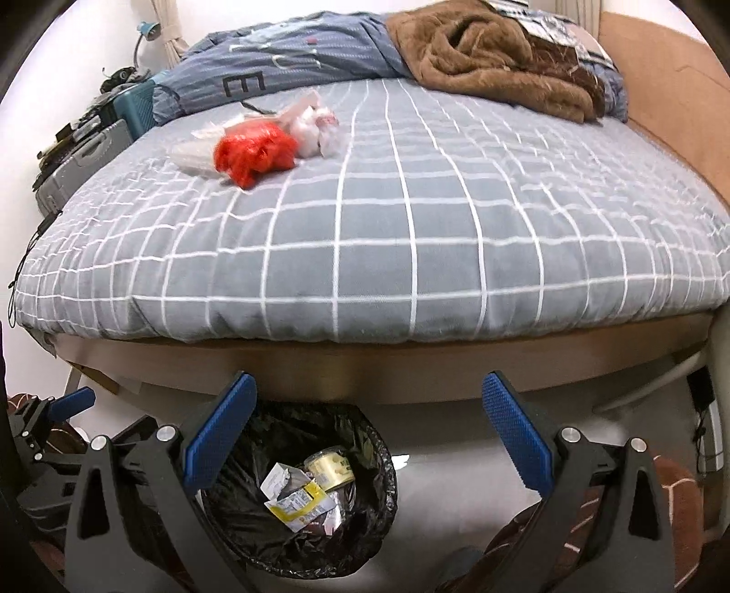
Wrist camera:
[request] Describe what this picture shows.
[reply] A gripper with blue pads faces a bed that has crumpled plastic bags and bedding on top, with a black-lined trash bin on the floor in front of it.
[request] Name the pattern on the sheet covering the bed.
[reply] white grid lines on grey
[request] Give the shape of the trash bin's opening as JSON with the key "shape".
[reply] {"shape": "round"}
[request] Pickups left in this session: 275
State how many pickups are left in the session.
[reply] 275 pickups
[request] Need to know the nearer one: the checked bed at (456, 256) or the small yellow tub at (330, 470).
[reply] the checked bed
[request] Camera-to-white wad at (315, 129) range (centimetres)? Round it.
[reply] 25 cm
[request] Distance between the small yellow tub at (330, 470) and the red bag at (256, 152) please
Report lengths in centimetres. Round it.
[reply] 49 cm
